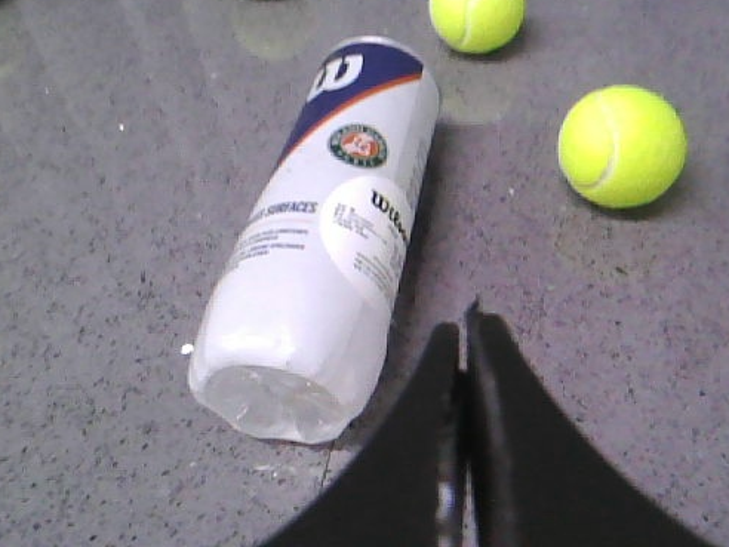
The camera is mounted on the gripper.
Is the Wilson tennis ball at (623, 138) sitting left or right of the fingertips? right
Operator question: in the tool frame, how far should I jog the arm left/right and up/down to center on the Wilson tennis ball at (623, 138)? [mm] right: 80 and down: 41
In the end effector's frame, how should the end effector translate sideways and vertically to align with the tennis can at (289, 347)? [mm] left: 63 and down: 79
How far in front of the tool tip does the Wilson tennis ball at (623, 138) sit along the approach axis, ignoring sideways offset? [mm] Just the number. 254
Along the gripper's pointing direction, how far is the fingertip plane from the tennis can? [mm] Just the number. 125
